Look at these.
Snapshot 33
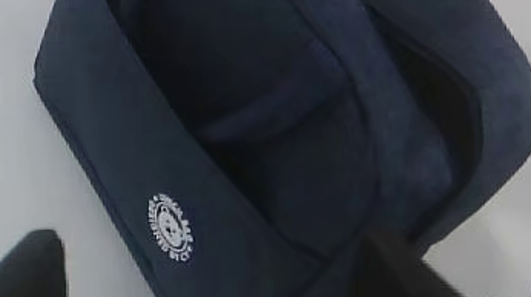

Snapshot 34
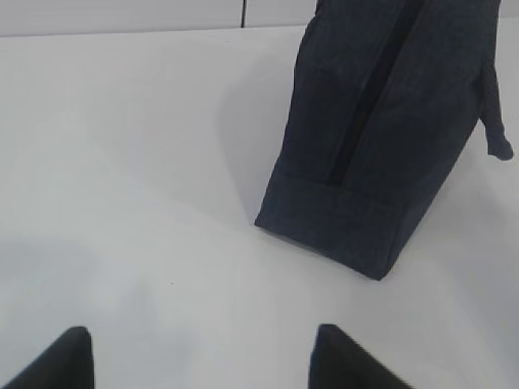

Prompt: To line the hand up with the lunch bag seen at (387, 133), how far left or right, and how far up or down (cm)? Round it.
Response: right by 12 centimetres, up by 1 centimetre

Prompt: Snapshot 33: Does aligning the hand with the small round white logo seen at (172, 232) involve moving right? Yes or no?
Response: no

